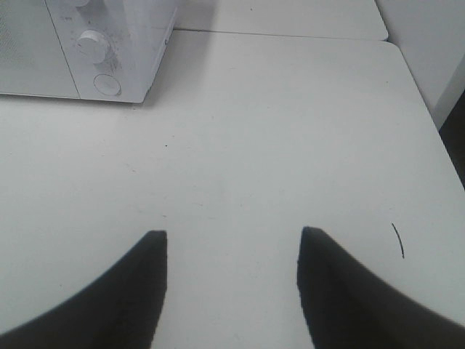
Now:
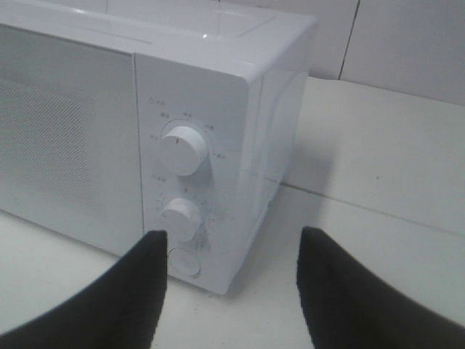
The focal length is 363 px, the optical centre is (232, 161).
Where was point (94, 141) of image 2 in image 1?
out of view
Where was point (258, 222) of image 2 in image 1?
[158, 54]
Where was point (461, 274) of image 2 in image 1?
[308, 61]
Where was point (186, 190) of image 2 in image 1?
[89, 22]
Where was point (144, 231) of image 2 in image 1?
[69, 68]
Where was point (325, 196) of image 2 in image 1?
[212, 31]
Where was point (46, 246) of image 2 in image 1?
out of view
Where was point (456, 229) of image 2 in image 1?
[308, 35]
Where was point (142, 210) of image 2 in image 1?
[62, 50]
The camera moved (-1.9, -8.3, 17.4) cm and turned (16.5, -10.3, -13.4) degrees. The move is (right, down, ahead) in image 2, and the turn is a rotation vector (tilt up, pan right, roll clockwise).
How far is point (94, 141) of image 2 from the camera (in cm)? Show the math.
In image 1: out of view, so can't triangulate
Depth: about 33.1 cm
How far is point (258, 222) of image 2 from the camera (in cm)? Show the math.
In image 1: (158, 54)
Lens distortion: small
Without the rotation = (158, 54) rotated by (-16.5, 10.3, 13.4) degrees = (239, 156)
Disparity in y = 156 - 222 = -66 px
Pixels from centre = 156 - 161 = -5 px
Depth = (focal length * move down - pixels from centre * move ahead) / disparity = (363 * (-8.3) - (-5) * 17.4) / (-66) = (-3012.9 - (-87)) / (-66) = -2925.9 / (-66) = 44.3 cm
